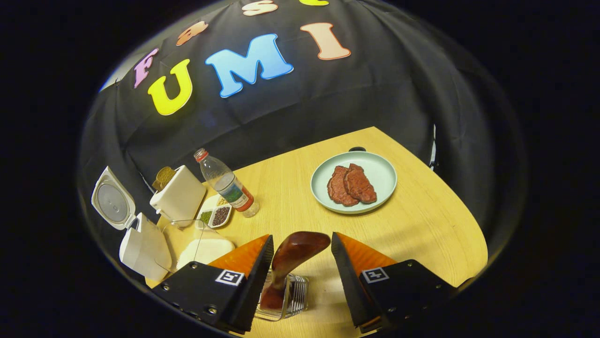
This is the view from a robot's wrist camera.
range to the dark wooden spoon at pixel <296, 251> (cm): 9.4
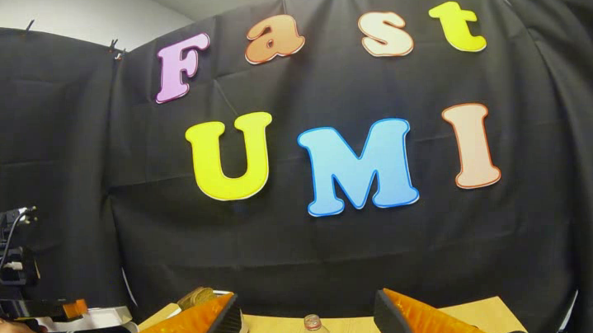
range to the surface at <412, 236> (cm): 73.7
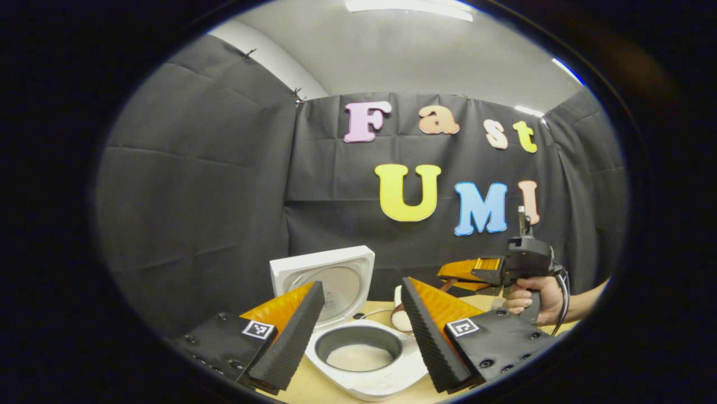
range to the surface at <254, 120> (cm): 72.6
